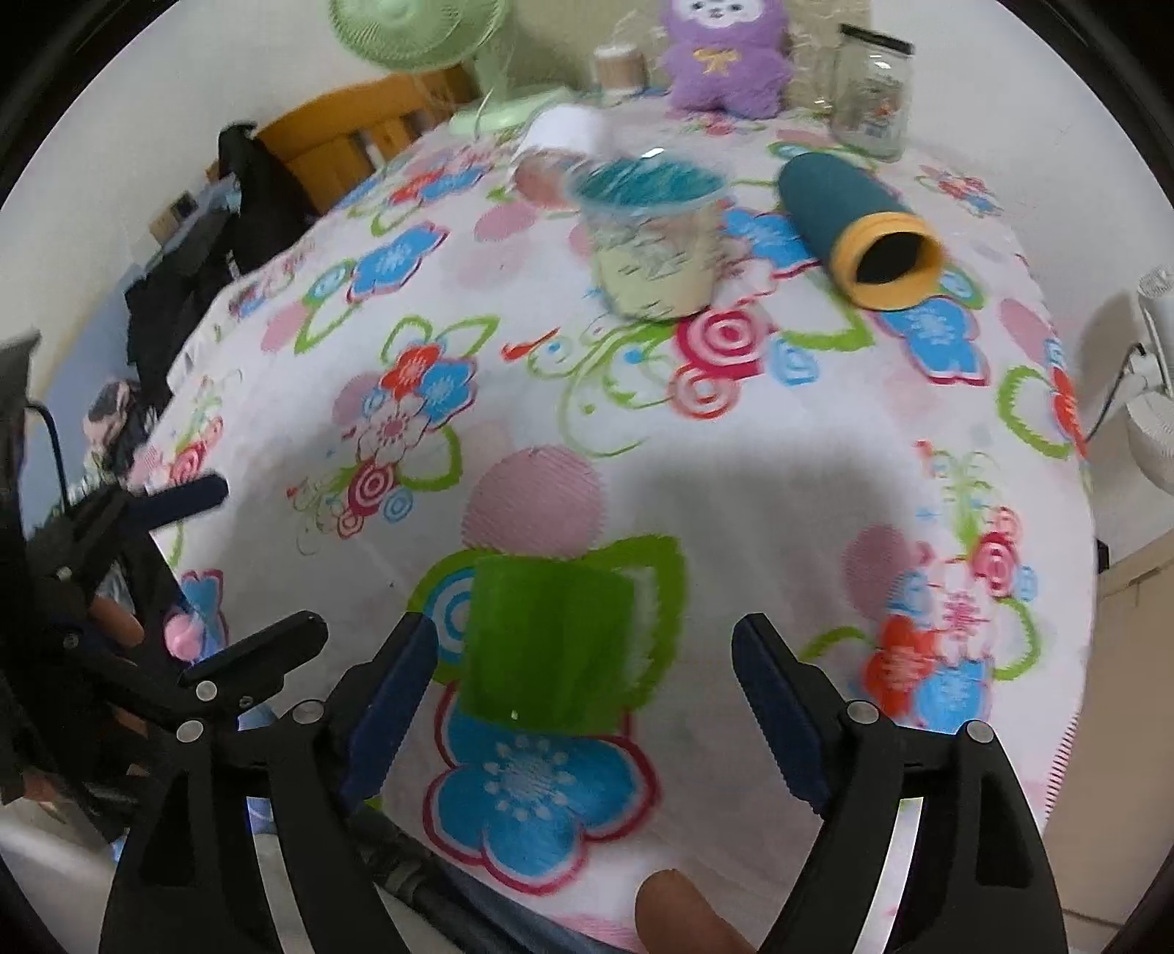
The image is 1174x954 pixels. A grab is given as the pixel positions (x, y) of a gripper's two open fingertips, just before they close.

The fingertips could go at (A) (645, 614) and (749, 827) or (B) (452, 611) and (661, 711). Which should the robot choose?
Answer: B

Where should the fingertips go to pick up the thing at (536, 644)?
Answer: [[460, 634], [659, 666]]

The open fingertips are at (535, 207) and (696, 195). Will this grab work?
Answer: No

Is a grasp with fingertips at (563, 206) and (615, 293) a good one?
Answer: Yes

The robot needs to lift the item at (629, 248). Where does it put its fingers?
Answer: [[559, 233], [742, 221]]

